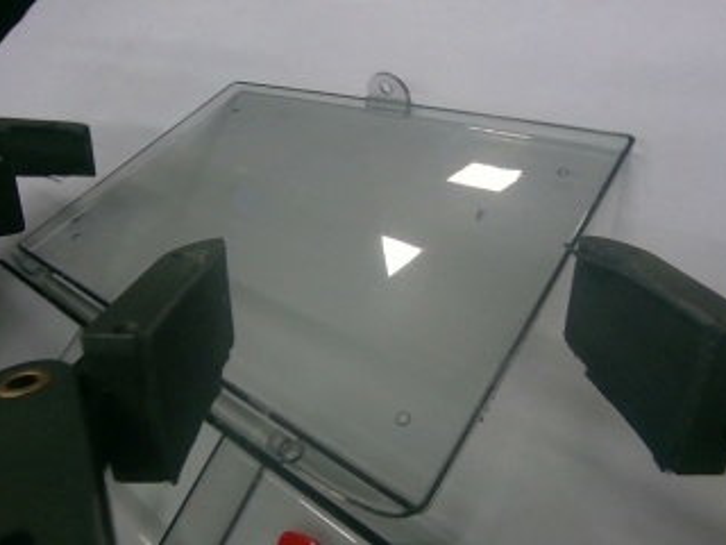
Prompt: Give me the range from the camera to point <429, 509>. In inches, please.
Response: 5.1 in.

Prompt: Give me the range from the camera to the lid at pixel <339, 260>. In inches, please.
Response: 6.9 in.

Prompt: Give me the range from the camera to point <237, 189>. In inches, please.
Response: 8.4 in.

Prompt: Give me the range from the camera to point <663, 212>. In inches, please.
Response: 5.4 in.

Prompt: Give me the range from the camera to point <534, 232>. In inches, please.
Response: 5.9 in.

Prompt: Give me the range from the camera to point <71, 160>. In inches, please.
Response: 7.7 in.

